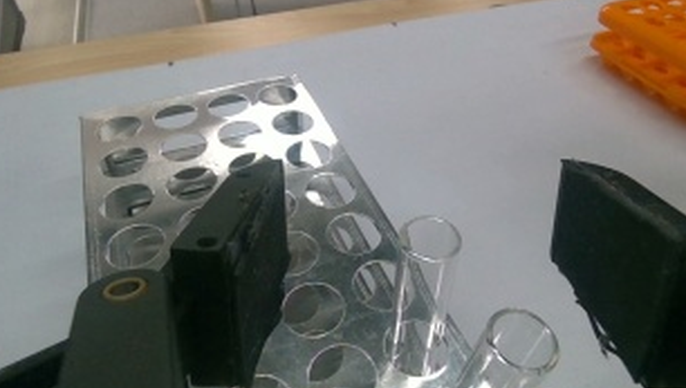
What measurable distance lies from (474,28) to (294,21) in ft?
0.587

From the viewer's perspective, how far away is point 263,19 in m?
0.496

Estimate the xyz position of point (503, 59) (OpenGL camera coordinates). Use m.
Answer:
(0.136, 0.114, -0.402)

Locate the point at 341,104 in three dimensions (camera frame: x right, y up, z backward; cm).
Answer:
(0.0, 6.5, -35.6)

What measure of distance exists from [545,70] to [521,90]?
0.139ft

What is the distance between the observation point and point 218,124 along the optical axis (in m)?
0.216

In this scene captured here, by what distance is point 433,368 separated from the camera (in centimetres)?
13.7

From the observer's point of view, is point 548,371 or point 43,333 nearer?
point 548,371

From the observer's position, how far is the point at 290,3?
2.017m

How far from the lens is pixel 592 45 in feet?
1.278

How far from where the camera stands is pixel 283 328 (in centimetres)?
14.5

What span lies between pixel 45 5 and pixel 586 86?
2.264m

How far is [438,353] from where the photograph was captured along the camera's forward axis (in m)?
0.140

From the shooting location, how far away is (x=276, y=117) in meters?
0.222

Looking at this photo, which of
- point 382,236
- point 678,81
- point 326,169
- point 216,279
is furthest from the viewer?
point 678,81

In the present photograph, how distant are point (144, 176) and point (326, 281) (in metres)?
0.087

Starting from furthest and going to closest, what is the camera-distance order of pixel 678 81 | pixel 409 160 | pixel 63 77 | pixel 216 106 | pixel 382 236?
pixel 63 77 → pixel 678 81 → pixel 409 160 → pixel 216 106 → pixel 382 236

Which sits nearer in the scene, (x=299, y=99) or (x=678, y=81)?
(x=299, y=99)

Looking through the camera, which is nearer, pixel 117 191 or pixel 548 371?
pixel 548 371

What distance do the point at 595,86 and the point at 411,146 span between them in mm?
173

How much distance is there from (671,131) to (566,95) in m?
0.077

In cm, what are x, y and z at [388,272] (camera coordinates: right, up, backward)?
(1.5, -2.6, -16.0)

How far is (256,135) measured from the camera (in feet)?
0.693
